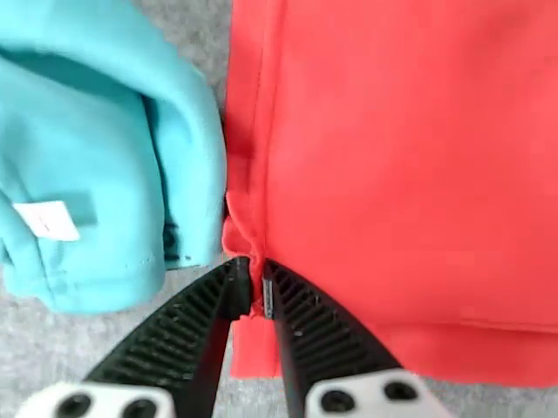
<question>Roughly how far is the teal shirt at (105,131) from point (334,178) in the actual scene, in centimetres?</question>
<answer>About 8.0 centimetres, straight-line.</answer>
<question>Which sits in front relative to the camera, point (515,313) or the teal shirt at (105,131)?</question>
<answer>The teal shirt at (105,131) is nearer.</answer>
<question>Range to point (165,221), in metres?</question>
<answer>0.145 metres from the camera.</answer>
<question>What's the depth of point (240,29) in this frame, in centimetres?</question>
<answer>Close to 13.9 centimetres.</answer>
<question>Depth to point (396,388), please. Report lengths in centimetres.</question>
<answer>Maybe 7.6 centimetres.</answer>
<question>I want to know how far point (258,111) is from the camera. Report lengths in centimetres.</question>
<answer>It's roughly 14.3 centimetres from the lens.</answer>
